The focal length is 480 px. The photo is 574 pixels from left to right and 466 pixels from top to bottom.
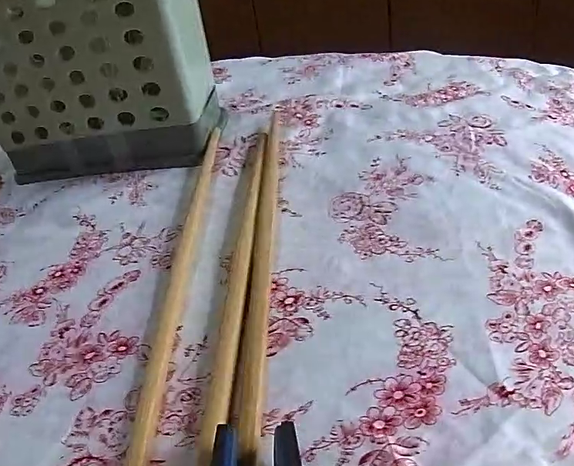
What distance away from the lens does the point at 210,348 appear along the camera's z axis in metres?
0.156

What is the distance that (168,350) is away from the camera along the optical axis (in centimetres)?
15.4

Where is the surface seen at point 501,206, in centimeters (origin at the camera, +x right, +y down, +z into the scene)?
(9.6, -1.5, 19.9)

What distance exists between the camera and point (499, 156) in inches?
8.98

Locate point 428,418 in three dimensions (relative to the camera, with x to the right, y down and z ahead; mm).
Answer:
(43, 53, 129)

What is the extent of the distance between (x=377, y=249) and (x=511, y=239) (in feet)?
0.190

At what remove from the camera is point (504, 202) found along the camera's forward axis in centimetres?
20.1

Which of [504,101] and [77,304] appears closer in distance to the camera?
[77,304]

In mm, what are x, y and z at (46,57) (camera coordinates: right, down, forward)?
(-114, -92, 202)

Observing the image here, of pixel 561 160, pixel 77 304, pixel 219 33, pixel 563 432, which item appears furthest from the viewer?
pixel 219 33

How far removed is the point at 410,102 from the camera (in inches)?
10.83

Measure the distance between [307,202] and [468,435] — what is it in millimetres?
122

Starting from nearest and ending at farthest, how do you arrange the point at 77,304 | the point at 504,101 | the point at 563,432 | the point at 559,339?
the point at 563,432 < the point at 559,339 < the point at 77,304 < the point at 504,101

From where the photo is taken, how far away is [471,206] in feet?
0.657

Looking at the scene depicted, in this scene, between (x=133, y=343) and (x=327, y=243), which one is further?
(x=327, y=243)

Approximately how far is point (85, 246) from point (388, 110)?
18.1 cm

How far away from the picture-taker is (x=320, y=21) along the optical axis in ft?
4.233

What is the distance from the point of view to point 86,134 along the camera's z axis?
0.774 ft

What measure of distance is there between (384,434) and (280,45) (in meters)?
1.369

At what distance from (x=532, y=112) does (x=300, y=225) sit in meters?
0.178

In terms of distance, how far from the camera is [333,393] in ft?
0.456

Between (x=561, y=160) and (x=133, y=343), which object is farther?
(x=561, y=160)

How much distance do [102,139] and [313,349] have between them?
0.163 m
